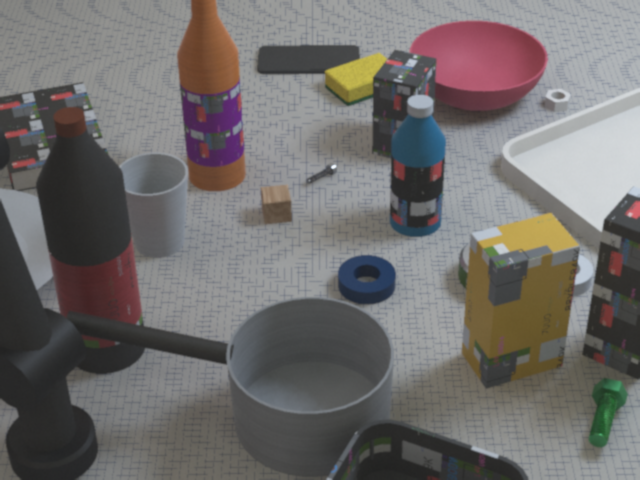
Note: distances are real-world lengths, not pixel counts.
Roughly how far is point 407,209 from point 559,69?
46.6 centimetres

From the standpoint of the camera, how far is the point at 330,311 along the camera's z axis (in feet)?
4.43

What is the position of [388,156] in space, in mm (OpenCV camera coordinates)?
(92, -113, 1704)

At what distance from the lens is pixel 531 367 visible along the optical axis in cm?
137.3

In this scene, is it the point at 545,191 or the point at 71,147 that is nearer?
the point at 71,147

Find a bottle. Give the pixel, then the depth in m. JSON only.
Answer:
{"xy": [417, 171], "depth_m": 1.510}

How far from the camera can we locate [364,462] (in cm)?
125.6

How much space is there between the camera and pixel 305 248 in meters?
1.56

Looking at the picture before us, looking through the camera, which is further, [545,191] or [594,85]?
[594,85]

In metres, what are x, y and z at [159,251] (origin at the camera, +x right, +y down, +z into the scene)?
(-0.196, 0.014, 1.540)

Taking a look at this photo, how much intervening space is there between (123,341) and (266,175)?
1.495 ft

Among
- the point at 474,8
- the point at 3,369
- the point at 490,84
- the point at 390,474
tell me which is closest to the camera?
the point at 3,369

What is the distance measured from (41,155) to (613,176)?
0.76 meters

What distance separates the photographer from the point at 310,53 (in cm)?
190.8

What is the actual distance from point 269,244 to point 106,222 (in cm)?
33.1

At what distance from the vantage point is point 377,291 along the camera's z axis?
4.809 feet

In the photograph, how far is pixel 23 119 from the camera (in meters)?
1.74

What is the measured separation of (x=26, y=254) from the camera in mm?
1551
